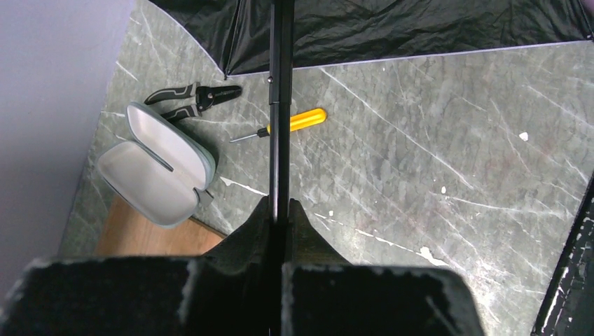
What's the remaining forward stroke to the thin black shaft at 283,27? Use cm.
2.3 centimetres.

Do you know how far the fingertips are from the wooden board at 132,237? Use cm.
43.4 centimetres.

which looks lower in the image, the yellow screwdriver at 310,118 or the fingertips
The fingertips.

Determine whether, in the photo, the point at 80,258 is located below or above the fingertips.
Below.

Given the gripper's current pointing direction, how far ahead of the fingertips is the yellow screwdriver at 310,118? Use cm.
22.8 centimetres.

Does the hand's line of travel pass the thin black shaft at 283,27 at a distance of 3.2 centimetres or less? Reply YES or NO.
NO.

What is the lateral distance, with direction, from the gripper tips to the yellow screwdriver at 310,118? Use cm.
Right 2.3 centimetres.

